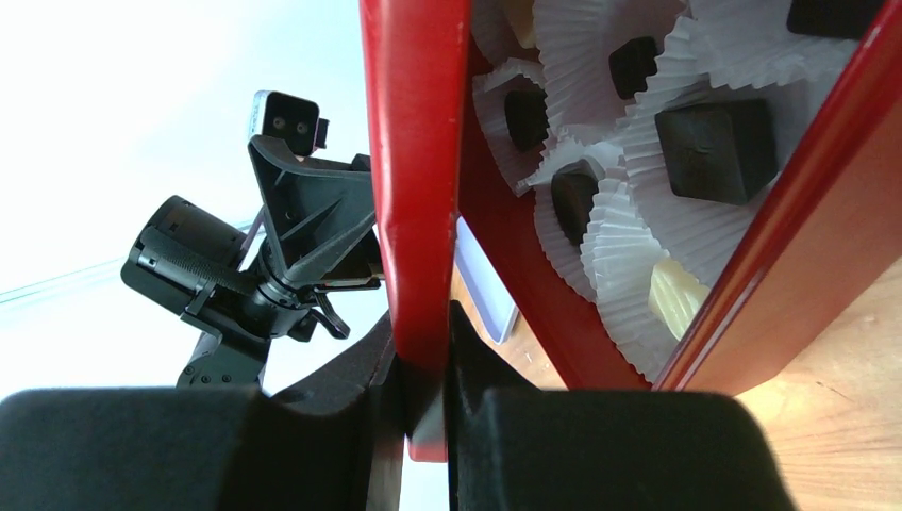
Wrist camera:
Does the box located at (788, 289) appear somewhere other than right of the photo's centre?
no

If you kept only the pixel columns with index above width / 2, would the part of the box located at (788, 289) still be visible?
yes

